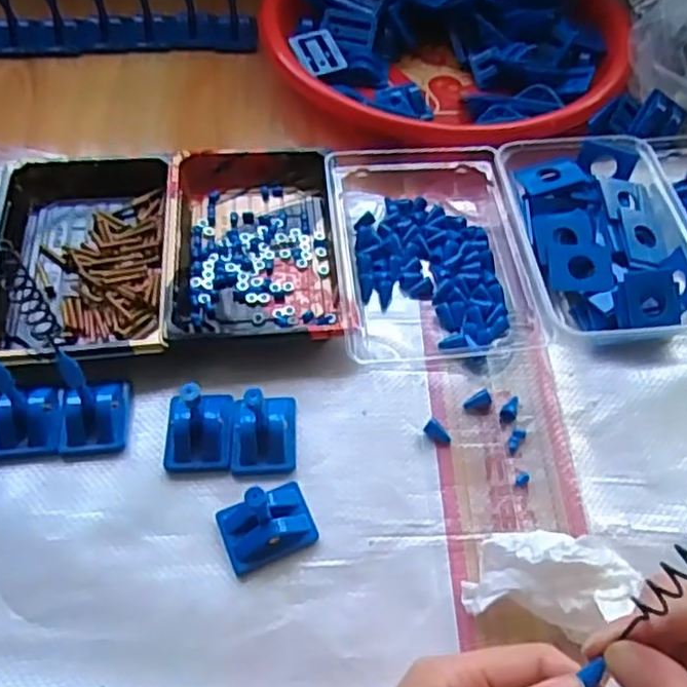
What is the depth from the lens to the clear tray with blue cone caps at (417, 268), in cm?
46.1
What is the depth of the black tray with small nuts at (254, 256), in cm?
45.3
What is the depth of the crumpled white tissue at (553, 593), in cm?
33.3
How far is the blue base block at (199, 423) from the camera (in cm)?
36.7
